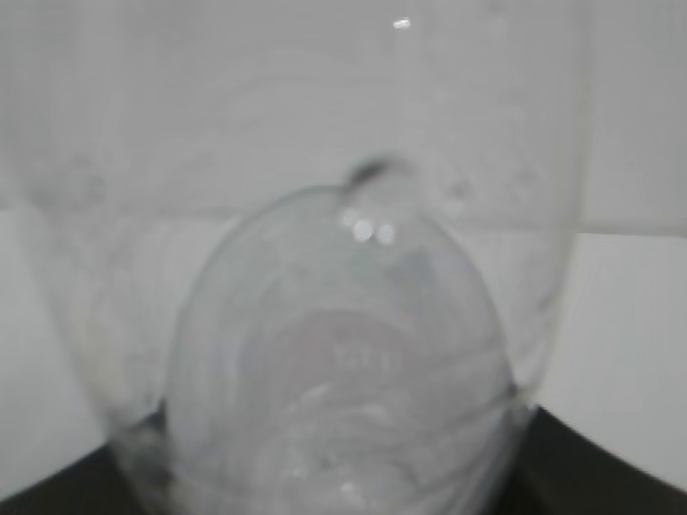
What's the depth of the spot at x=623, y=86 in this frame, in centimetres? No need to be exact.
I'd estimate 42cm.

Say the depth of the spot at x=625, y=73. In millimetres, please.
I'd say 415mm.

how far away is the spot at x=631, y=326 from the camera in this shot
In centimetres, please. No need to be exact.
Its depth is about 39cm.

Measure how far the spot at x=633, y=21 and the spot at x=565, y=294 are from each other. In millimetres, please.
~210mm

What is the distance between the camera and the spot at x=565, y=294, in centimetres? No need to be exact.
Estimated at 42cm.

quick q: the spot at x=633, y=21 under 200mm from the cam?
No.

